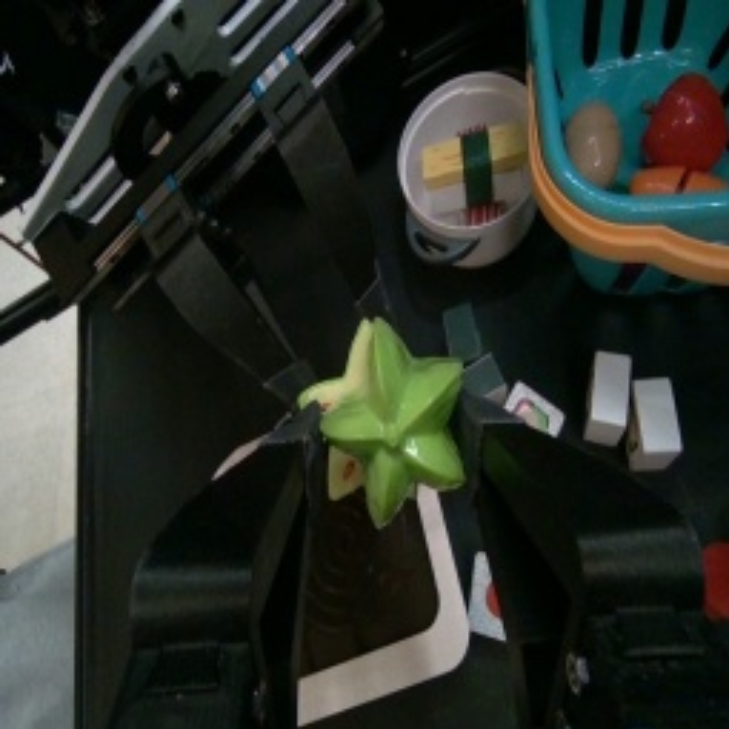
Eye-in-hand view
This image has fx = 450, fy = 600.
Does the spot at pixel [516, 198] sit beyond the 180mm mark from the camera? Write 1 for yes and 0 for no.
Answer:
1
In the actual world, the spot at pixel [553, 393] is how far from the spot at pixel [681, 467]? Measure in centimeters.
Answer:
8.2cm
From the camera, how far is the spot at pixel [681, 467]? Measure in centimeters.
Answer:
The spot at pixel [681, 467] sits about 27.5cm away.
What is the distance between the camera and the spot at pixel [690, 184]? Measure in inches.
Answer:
It's 11.5in away.
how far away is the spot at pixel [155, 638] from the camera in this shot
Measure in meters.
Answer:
0.071m or so.
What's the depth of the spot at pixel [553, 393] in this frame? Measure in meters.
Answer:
About 0.311m.
